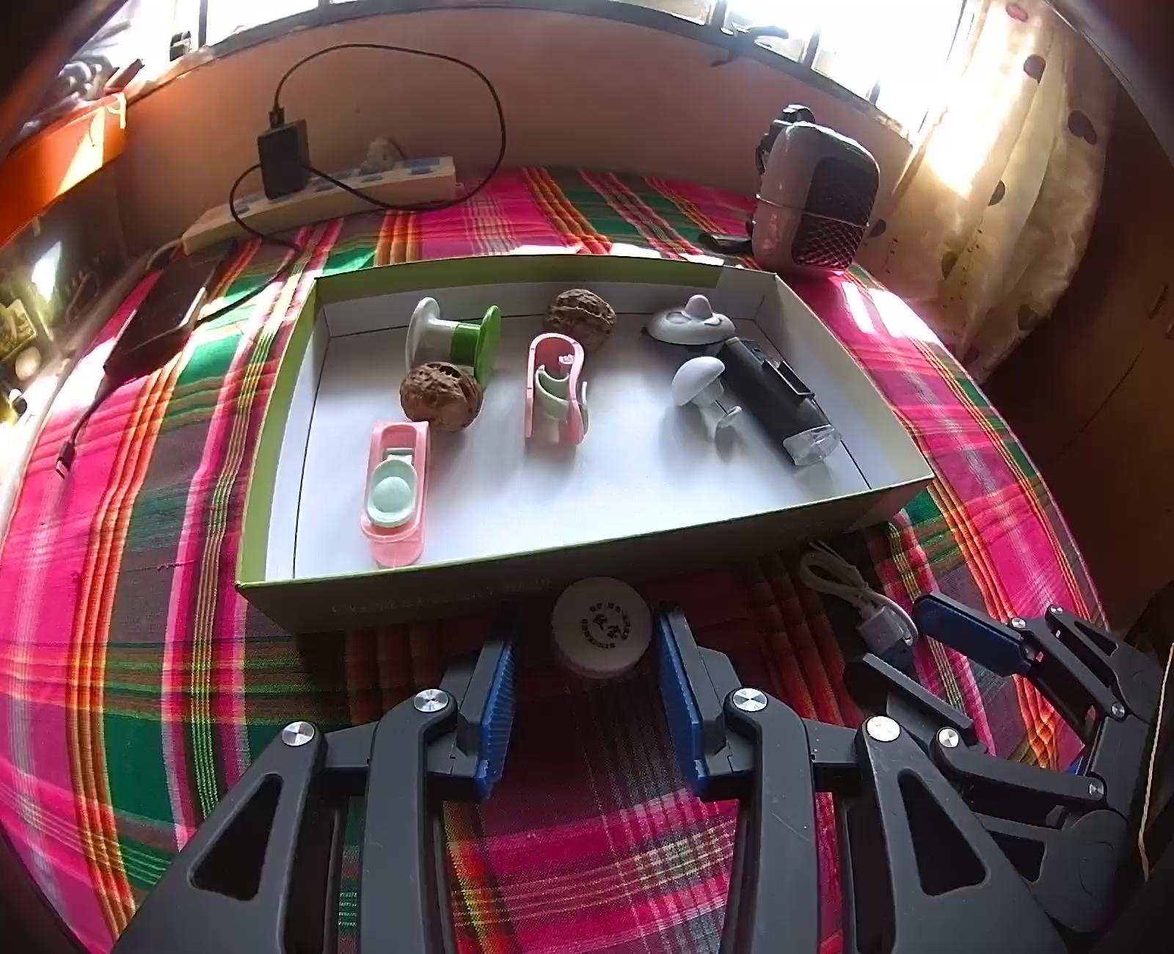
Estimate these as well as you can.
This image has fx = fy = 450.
<question>quick one: does the pink clip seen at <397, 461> move right or left to get to the small white bottle cap seen at <601, 624>?</question>
<answer>Right</answer>
<question>Which horizontal direction in the frame leads the pink clip to the box seen at <646, 498>?</question>
<answer>Right</answer>
<question>Which vertical direction in the frame gets the pink clip over to the small white bottle cap seen at <601, 624>?</question>
<answer>Down</answer>
